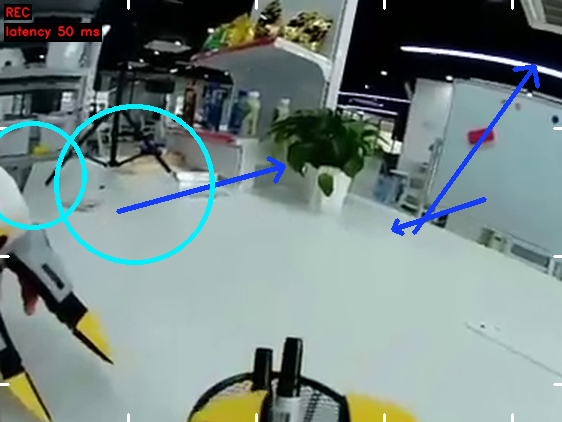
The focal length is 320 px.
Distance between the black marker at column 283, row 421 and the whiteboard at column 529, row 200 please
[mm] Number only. 1245
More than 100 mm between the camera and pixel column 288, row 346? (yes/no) yes
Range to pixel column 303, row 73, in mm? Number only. 1206
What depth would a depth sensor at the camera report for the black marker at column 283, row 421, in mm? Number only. 138
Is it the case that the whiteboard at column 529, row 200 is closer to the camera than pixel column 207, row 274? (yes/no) no
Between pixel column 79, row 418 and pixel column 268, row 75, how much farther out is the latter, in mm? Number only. 1188
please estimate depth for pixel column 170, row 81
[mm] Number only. 6014
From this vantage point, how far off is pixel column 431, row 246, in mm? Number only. 753
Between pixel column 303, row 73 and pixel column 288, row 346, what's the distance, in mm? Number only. 1231
